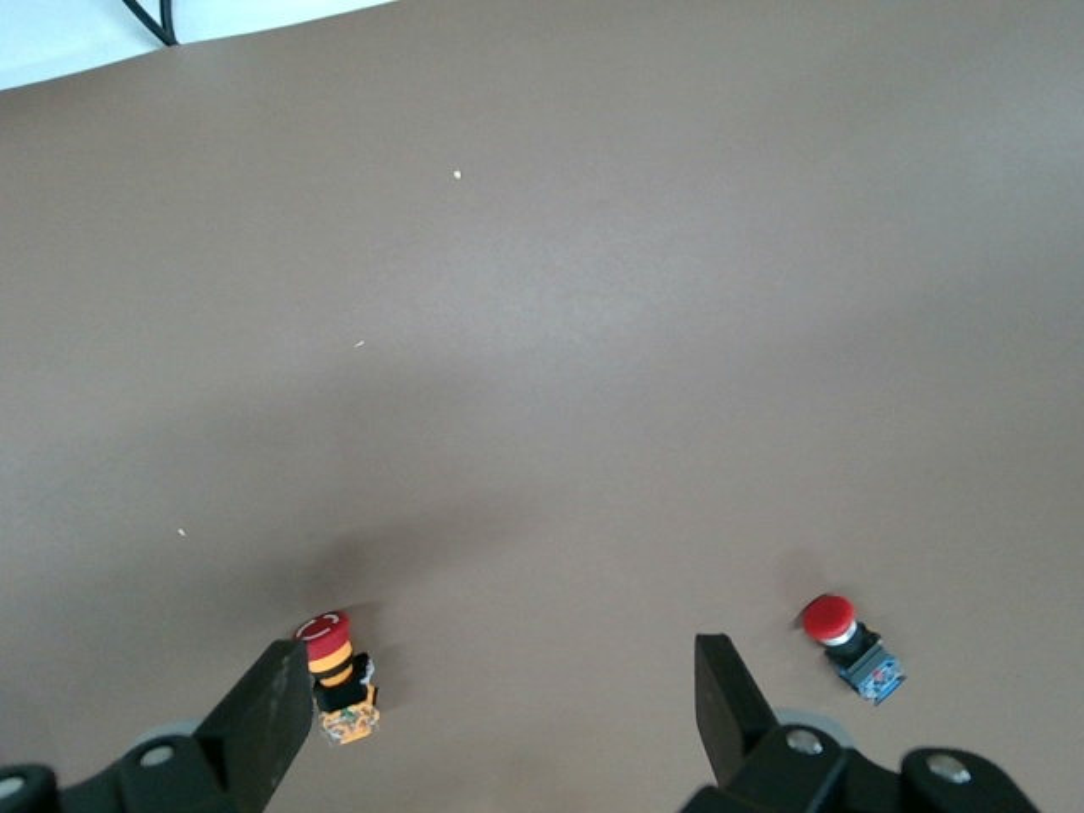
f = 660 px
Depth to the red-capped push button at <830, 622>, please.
Around 18.4 inches.
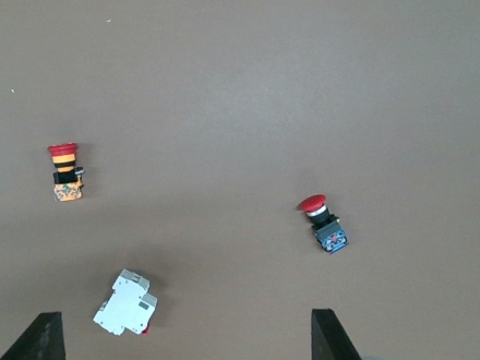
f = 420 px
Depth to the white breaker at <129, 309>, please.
Around 22.6 inches.
